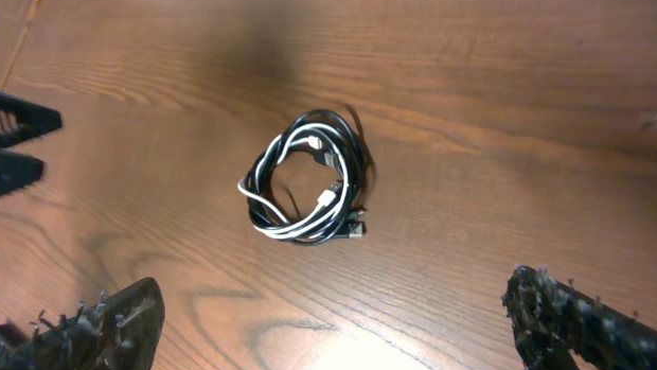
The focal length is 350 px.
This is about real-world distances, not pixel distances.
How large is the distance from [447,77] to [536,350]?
27.1 cm

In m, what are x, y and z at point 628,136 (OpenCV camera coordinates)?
(0.214, -0.035, 0.244)

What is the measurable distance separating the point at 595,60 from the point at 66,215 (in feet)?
2.25

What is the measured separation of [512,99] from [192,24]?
43.4cm

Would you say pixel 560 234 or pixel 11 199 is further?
pixel 11 199

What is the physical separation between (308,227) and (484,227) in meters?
0.15

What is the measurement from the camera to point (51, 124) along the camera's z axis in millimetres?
266

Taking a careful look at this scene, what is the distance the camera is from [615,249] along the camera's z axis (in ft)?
0.77

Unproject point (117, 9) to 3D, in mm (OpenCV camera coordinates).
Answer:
(-372, -309, 592)

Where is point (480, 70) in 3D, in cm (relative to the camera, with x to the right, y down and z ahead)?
(13.3, -10.0, 29.9)

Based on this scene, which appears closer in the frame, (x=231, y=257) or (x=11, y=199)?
(x=231, y=257)

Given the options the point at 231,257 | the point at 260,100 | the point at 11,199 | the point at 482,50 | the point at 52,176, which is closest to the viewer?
the point at 482,50

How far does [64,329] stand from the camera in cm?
6.5

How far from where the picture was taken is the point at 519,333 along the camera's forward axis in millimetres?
90

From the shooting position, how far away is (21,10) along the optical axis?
29.52 inches

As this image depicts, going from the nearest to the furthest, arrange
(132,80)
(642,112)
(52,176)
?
(642,112) → (132,80) → (52,176)

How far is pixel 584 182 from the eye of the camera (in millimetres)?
250

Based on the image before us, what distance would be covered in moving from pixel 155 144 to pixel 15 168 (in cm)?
29.5

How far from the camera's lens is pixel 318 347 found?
0.31 metres

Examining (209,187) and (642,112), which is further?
(209,187)

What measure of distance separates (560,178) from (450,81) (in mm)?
120

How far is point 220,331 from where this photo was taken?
1.187 ft

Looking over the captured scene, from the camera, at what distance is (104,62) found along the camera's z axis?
57.4 centimetres
